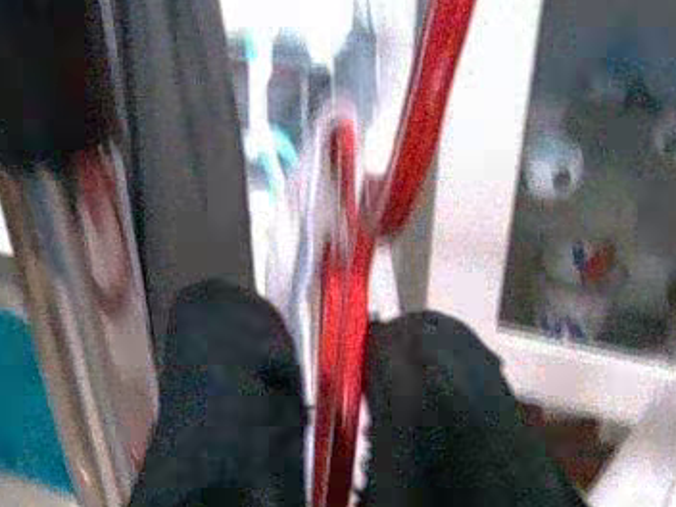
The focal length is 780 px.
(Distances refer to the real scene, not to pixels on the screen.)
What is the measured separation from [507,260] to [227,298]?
0.600 m

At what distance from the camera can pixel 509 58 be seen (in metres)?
0.566

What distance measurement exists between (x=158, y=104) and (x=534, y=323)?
528 millimetres

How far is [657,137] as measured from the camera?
62.1 centimetres

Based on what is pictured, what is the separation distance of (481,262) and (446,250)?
1.17 inches

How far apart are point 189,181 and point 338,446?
3.100ft

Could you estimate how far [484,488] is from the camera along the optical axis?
2.54 inches

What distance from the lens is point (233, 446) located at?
65 mm

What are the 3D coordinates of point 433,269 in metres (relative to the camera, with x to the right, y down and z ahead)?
(0.079, 0.014, 0.662)

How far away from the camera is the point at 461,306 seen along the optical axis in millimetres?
675

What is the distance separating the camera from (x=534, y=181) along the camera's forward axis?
63.8 centimetres

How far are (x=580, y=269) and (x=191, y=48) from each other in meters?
0.521

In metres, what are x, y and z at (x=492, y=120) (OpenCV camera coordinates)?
(0.114, -0.099, 0.590)

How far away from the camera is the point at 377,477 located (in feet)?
0.235

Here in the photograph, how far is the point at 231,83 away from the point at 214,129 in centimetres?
6.2

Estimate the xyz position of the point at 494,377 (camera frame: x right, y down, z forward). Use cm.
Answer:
(1.5, 1.2, 7.7)

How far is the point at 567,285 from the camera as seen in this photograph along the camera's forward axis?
0.678 meters

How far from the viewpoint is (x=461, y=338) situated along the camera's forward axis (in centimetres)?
8.1
